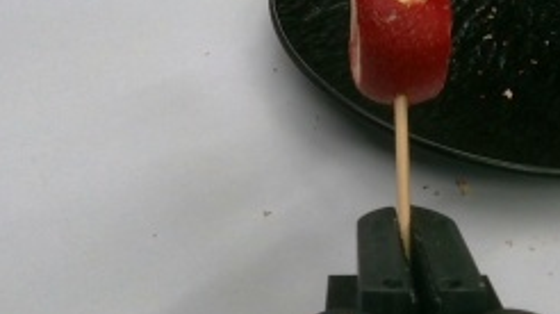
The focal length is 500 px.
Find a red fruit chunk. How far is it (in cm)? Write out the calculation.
Location: (399, 48)
Opposite edges: (352, 27), (450, 30)
Size in pixels = sqrt((450 - 352)^2 + (30 - 27)^2) = 98 px
Actual size: about 2.0 cm
Distance = focal length * actual size / size in pixels = 500 * 2.0 / 98 = 10.2 cm
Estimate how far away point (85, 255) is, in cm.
15.8
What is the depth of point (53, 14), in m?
0.231
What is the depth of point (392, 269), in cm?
8.5
